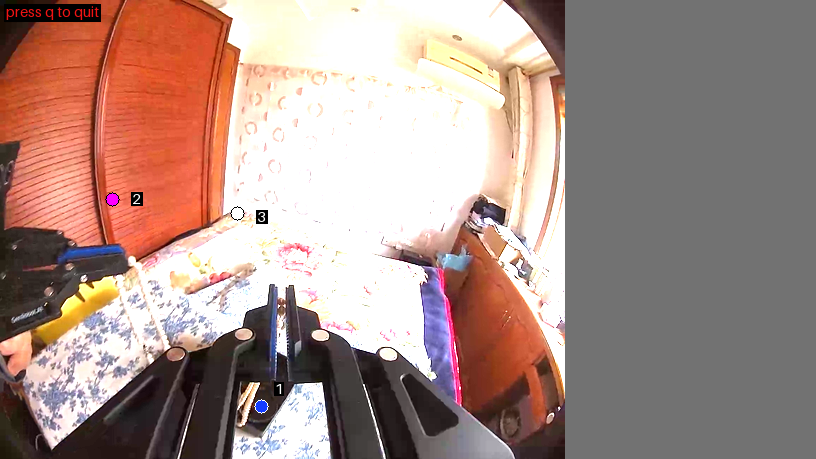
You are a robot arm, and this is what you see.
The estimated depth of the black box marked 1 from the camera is 0.24 m.
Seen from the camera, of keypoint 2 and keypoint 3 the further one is keypoint 3.
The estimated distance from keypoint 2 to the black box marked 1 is 0.94 m.
